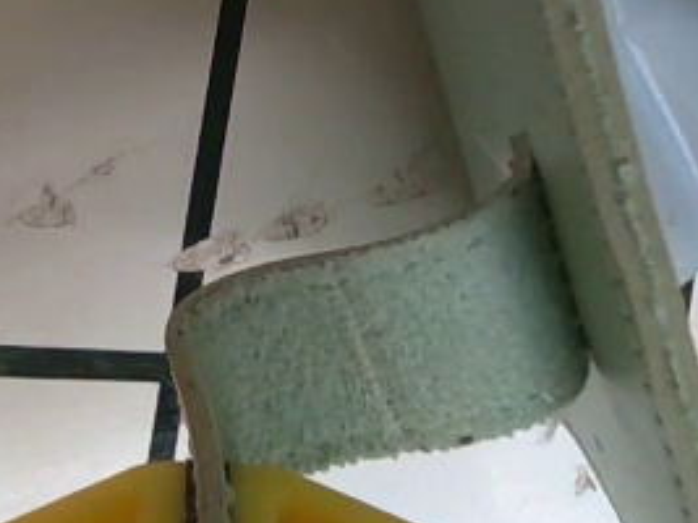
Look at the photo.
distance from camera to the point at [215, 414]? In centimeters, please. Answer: approx. 8.7 centimeters
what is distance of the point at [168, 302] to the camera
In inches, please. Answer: approx. 5.3 inches
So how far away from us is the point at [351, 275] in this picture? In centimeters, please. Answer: approx. 9.2 centimeters
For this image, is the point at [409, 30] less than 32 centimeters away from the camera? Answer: yes
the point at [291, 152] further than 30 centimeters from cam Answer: no
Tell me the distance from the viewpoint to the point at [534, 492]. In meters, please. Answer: approx. 0.180 meters
